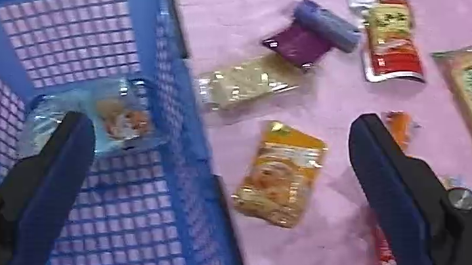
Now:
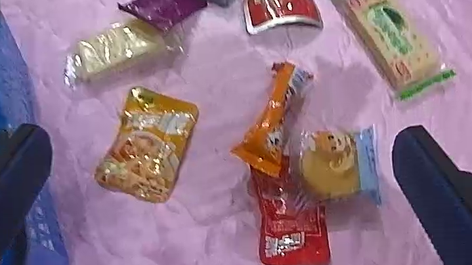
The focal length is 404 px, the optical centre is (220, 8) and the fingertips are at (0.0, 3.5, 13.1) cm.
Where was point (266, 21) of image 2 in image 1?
[385, 73]
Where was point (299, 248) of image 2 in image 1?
out of view
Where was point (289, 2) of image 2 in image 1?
[404, 57]
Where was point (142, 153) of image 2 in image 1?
[278, 182]
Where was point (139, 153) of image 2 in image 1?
[275, 182]
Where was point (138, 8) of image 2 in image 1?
[277, 45]
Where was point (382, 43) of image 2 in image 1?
out of view
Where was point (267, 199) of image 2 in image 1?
[378, 228]
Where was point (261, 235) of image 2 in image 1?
[373, 259]
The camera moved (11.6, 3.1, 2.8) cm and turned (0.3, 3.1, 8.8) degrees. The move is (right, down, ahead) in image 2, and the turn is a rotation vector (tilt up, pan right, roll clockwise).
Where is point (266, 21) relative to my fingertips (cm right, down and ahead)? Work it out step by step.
In image 1: (385, 73)
Lens distortion: too large to triangulate
Depth by eye ≈ 36.9 cm
Right of the camera = (x − centre x) × depth ÷ focal length = (266 − 220) × 36.9 ÷ 404 = 4.2 cm
Down from the camera = (y − centre y) × depth ÷ focal length = (21 − 8) × 36.9 ÷ 404 = 1.2 cm
Offset = (right, down, depth) − fingertips = (4.2, 1.2, 36.9) − (0.0, 3.5, 13.1) = (4.2, -2.3, 23.8) cm
Would the fingertips close on that exact spot? no
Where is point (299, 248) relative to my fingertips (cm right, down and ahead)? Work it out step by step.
In image 1: out of view, so can't triangulate
Depth by eye ≈ 24.4 cm
Right of the camera ≈ 5.6 cm
Down from the camera ≈ 16.9 cm
Offset = (right, down, depth) − fingertips = (5.6, 16.9, 24.4) − (0.0, 3.5, 13.1) = (5.6, 13.4, 11.3) cm
Would the fingertips close on that exact spot? no
